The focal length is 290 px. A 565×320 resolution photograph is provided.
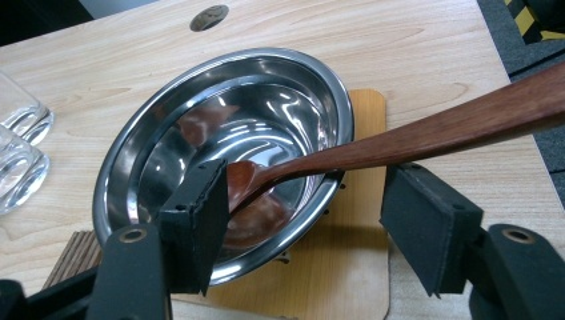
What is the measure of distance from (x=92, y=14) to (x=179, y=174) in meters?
1.719

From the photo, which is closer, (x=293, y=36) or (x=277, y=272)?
(x=277, y=272)

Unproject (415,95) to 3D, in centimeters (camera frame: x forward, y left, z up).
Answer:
(18.1, -8.4, 4.1)

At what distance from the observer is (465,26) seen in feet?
0.657

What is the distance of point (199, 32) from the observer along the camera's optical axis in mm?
319

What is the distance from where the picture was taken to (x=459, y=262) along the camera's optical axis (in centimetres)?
6.8

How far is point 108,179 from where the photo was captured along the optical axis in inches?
5.95

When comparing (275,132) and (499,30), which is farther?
(499,30)

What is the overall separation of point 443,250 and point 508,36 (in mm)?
1203

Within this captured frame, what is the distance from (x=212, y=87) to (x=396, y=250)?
14.0 centimetres

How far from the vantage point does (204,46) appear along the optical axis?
298mm

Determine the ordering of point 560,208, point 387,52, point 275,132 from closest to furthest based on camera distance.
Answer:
point 560,208 → point 275,132 → point 387,52

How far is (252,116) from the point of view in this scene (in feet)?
0.612

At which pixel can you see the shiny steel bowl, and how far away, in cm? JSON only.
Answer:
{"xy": [165, 120], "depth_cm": 18.2}

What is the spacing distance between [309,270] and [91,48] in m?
0.424

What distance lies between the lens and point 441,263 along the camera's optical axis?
6.8 cm

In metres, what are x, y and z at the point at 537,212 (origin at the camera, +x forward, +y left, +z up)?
(0.126, -0.112, -0.023)

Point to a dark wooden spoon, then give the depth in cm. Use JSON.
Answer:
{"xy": [372, 143], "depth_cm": 8.0}

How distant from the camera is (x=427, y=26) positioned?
0.697 ft
